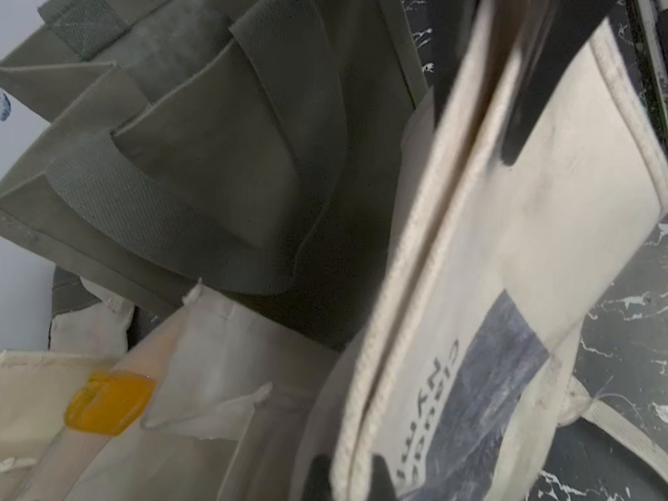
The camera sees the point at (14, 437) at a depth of 278 mm.
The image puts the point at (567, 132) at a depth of 151 mm.
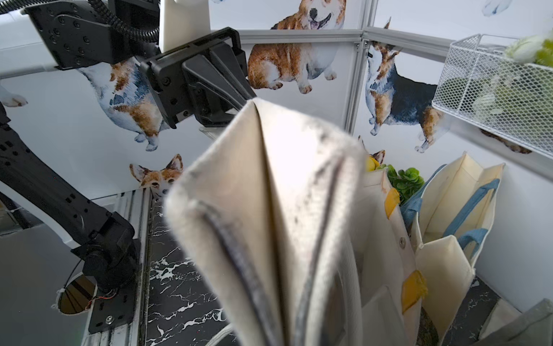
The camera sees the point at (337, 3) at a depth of 688 mm.
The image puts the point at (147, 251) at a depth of 617 mm.
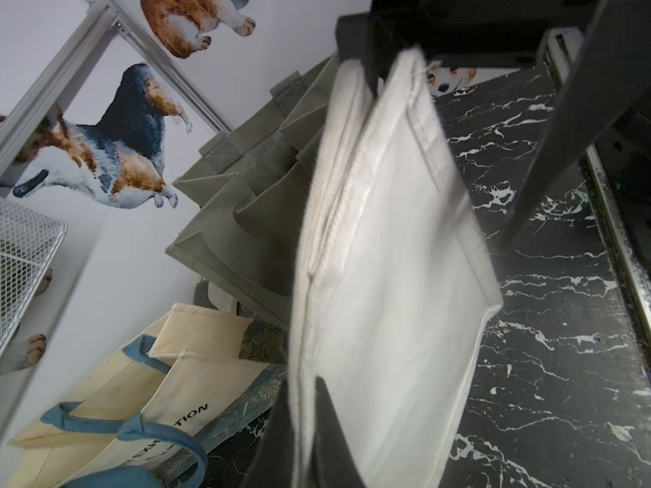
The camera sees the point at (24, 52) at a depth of 402 mm.
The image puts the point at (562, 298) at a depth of 364 mm.
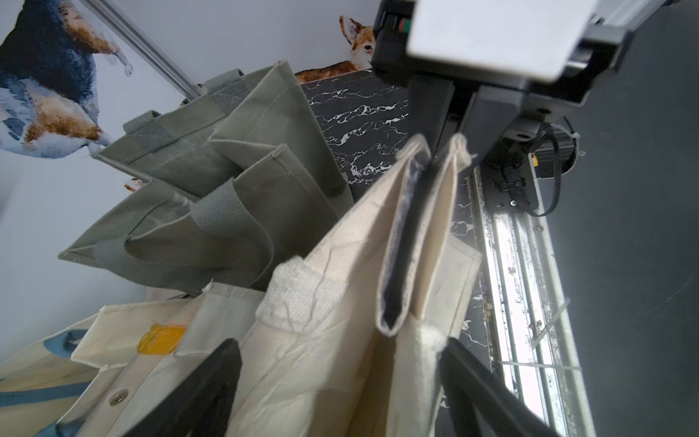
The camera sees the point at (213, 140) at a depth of 238 mm.
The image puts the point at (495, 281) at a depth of 377 mm.
